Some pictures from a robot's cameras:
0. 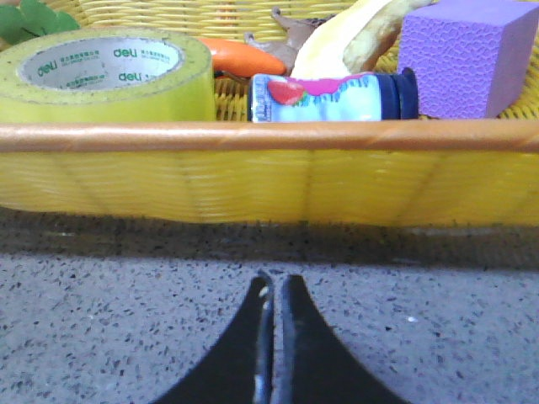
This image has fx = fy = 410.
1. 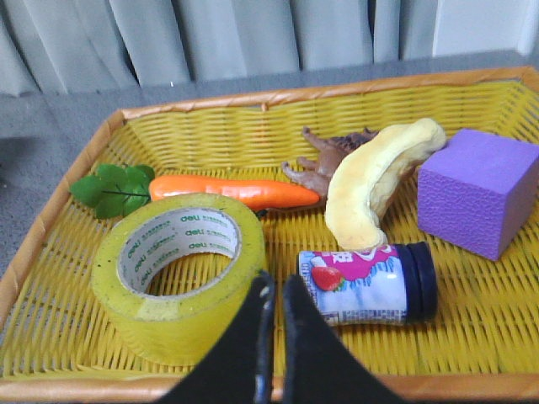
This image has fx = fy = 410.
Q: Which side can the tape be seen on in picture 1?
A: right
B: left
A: B
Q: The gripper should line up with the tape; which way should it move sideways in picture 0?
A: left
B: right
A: A
